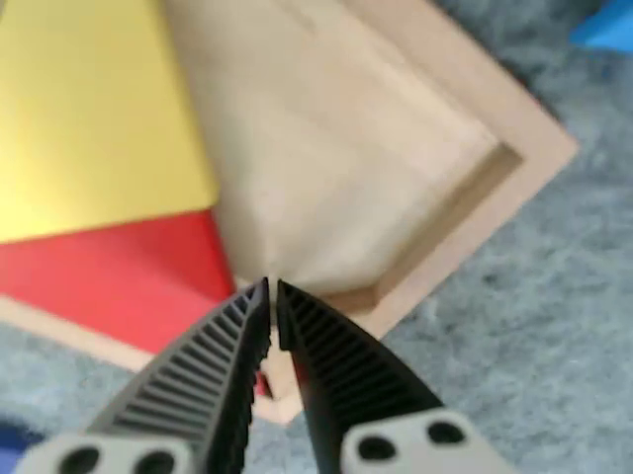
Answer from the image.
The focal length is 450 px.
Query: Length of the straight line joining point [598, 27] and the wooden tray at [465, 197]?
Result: approximately 4.2 cm
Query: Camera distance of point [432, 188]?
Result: approximately 10.6 cm
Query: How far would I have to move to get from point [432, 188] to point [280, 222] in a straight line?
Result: approximately 3.7 cm
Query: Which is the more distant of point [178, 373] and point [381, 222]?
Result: point [381, 222]
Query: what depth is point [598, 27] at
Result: approximately 8.0 cm
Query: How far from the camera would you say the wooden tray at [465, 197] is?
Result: approximately 10.8 cm
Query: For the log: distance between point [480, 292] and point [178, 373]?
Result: approximately 8.5 cm
